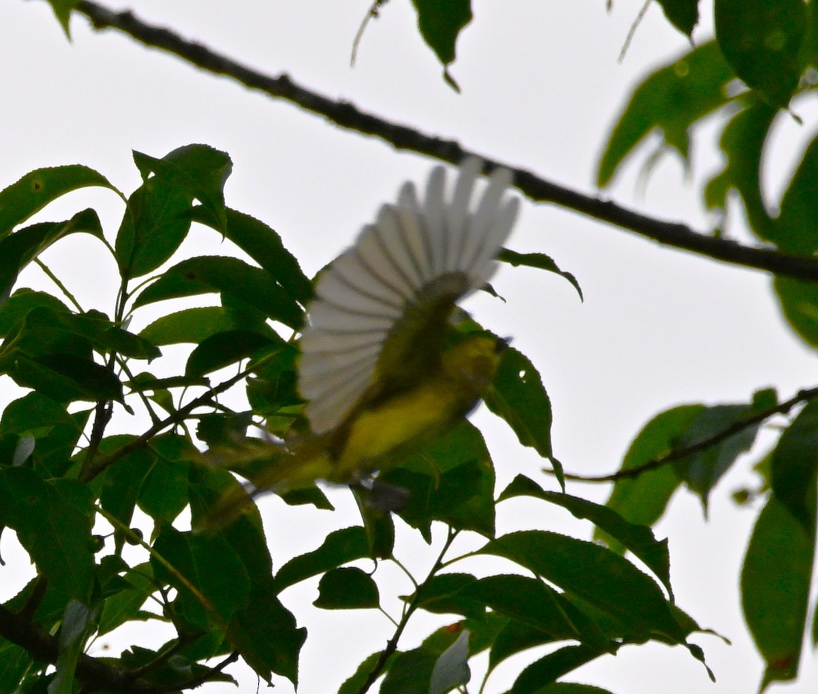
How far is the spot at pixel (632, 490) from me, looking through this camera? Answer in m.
0.589 m
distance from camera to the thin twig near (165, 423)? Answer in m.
0.472 m
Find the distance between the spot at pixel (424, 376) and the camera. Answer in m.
0.437 m
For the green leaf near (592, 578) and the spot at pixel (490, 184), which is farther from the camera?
The green leaf near (592, 578)
